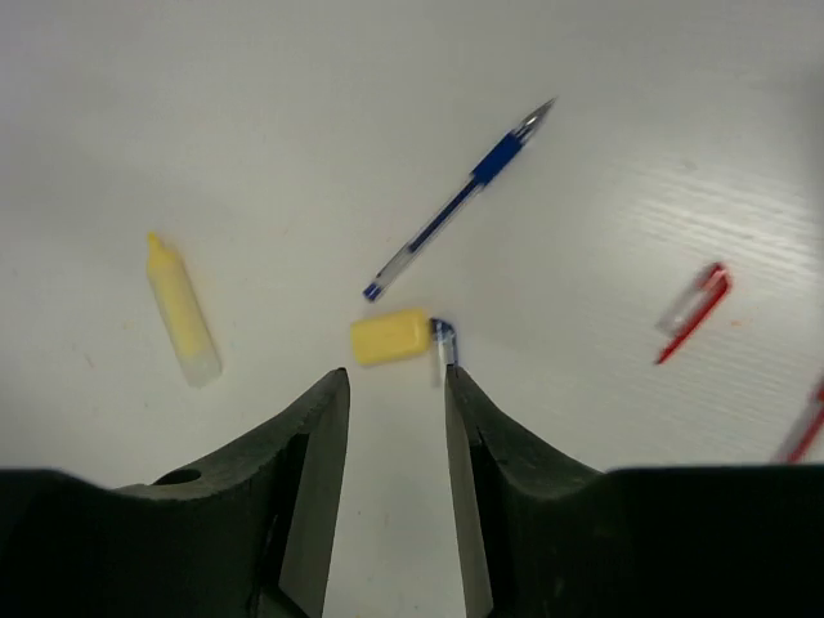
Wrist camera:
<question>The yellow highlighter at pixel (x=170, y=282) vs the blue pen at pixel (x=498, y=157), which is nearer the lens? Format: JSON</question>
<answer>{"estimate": "blue pen"}</answer>
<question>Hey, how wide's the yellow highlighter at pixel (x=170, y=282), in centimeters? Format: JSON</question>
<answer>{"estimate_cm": 2.3}</answer>
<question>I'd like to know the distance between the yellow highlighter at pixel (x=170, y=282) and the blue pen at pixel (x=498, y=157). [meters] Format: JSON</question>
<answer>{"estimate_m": 0.210}</answer>
